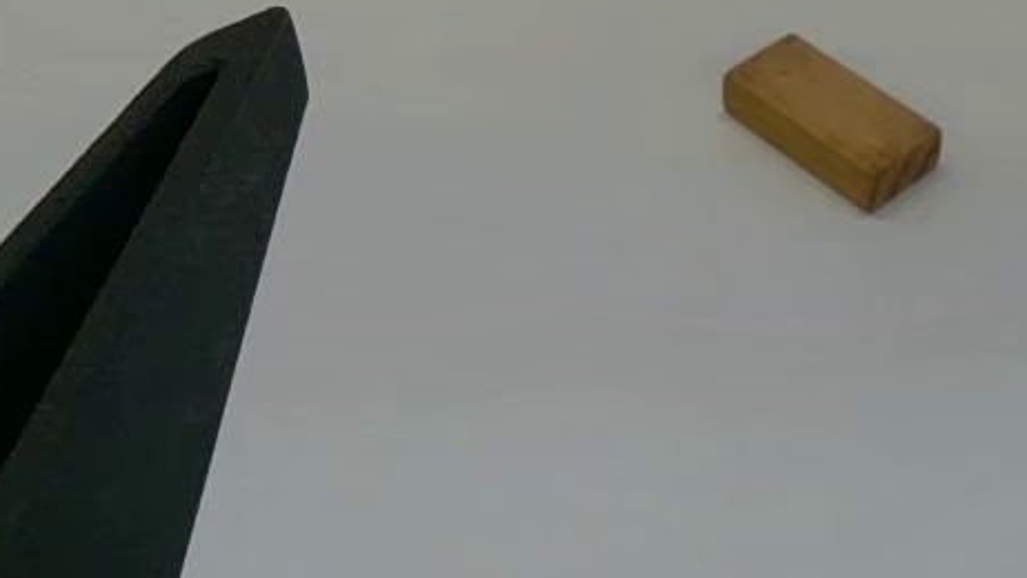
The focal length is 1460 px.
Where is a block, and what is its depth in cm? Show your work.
Location: (810, 107)
Endpoints: (744, 59), (915, 179)
Size in the image = sqrt((915 - 744)**2 + (179 - 59)**2) = 209 px
True size ~ 6.0 cm
Depth = focal length * true size / size in the image = 1460 * 6.0 / 209 = 41.9 cm
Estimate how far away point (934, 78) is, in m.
0.440
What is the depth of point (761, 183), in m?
0.406
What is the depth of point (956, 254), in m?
0.388
